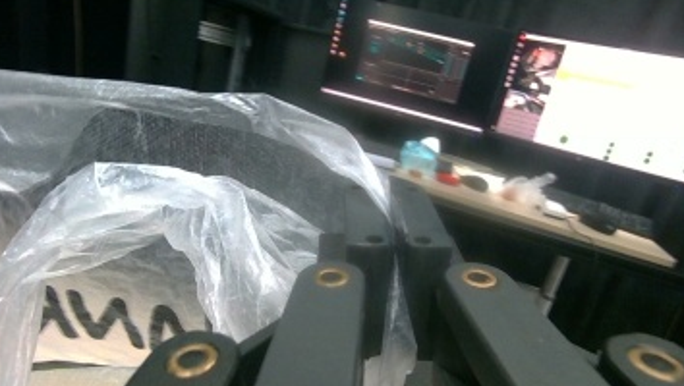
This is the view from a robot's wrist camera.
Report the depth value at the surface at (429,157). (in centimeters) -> approximately 124.2 cm
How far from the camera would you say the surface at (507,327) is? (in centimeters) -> approximately 6.0 cm
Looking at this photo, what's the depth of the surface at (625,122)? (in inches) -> approximately 48.6 in
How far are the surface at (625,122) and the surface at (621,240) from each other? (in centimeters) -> approximately 40.1 cm
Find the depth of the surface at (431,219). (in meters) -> approximately 0.090 m
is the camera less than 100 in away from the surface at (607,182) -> yes
